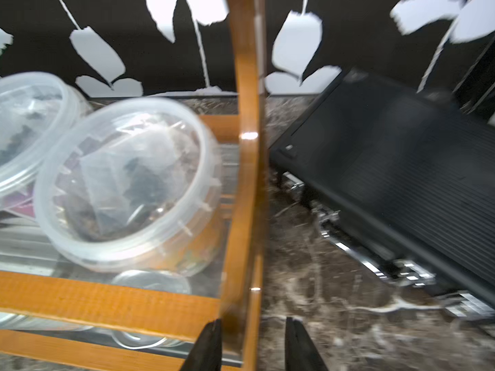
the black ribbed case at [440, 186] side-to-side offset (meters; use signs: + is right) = 0.199
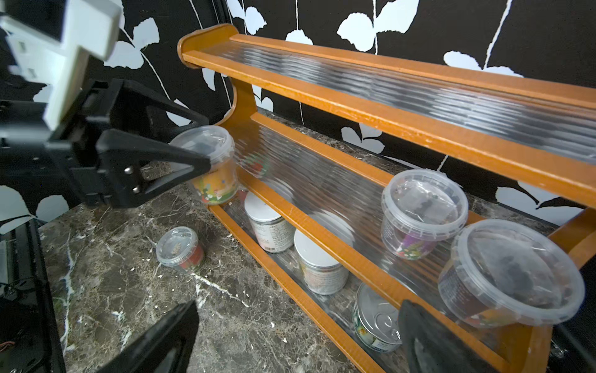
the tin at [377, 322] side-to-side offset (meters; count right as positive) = 0.099
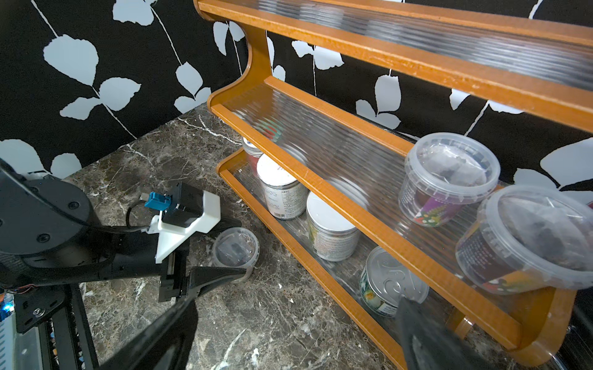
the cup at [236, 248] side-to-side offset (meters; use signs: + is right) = -0.094
